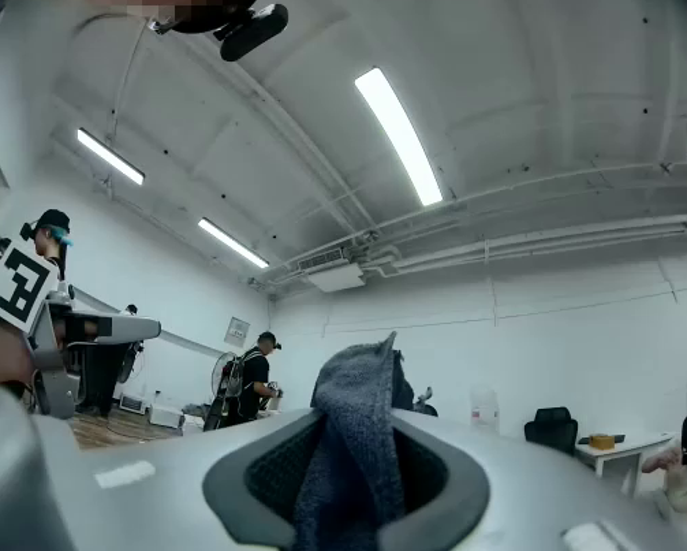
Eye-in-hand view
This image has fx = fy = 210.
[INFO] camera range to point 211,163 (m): 2.40
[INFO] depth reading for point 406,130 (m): 1.33
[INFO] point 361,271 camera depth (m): 3.01
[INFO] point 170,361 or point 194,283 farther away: point 194,283
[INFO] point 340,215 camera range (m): 2.75
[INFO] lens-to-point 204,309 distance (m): 3.53
